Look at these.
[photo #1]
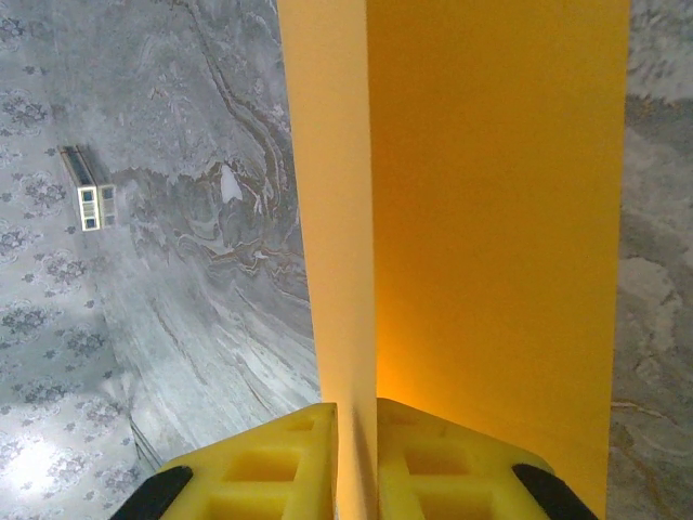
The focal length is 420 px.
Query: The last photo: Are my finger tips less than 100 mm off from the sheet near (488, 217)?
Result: Yes
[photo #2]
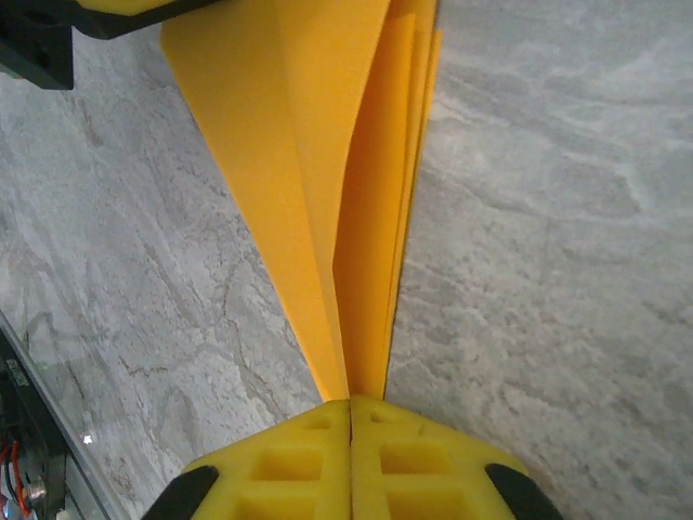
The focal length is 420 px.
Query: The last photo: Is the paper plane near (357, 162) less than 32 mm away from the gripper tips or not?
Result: No
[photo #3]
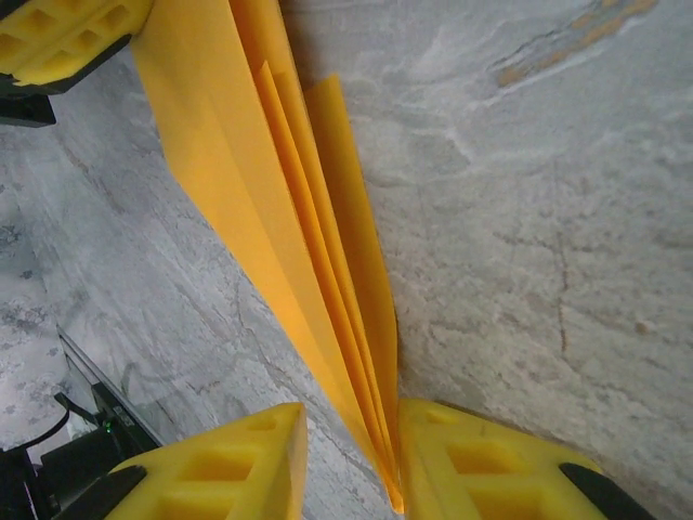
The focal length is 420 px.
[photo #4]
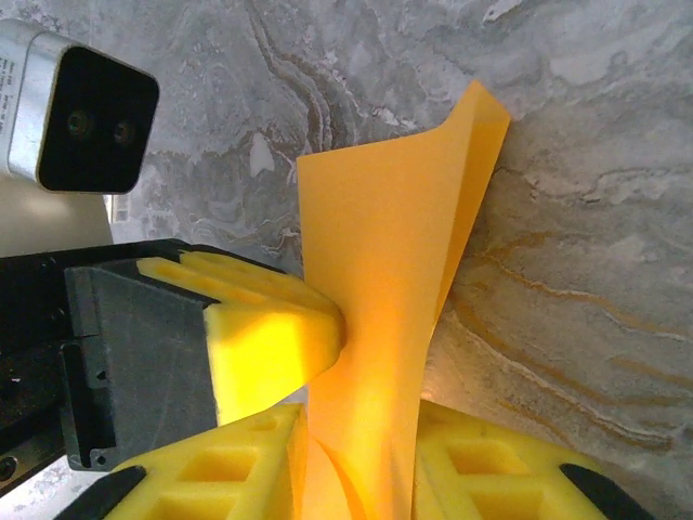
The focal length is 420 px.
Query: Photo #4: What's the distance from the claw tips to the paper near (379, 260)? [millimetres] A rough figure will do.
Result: 45 mm
